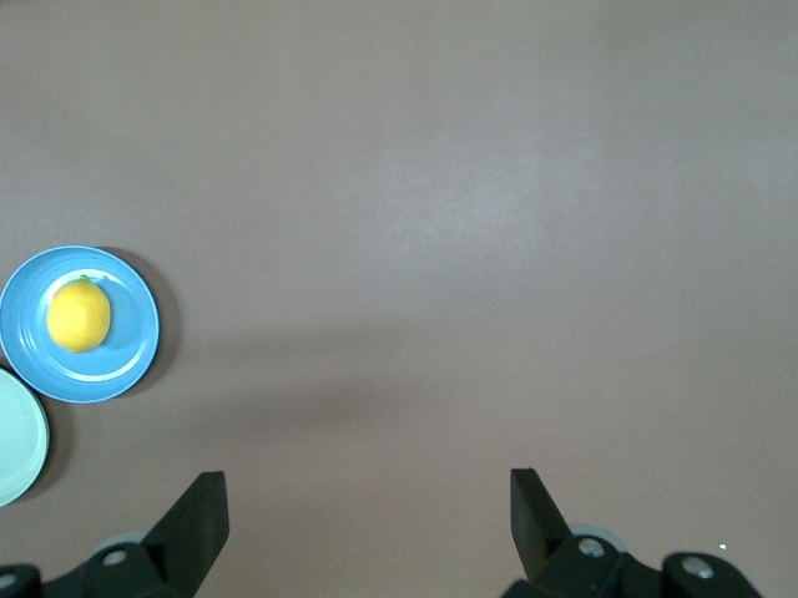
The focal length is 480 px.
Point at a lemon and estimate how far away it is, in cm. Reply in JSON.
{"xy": [79, 314], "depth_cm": 56.3}
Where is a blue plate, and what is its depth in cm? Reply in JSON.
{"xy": [126, 339], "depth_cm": 62.1}
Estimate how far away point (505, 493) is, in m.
0.646
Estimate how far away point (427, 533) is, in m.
0.651
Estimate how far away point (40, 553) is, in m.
0.654
